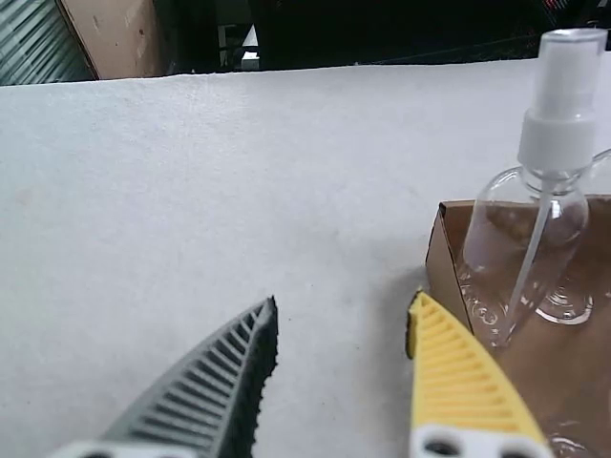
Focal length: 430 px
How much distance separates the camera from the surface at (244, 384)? 94 mm
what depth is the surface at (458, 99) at 389 mm
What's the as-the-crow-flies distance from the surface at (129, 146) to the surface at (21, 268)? 129 mm
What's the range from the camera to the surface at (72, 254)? 279 mm
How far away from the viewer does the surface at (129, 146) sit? 355 mm
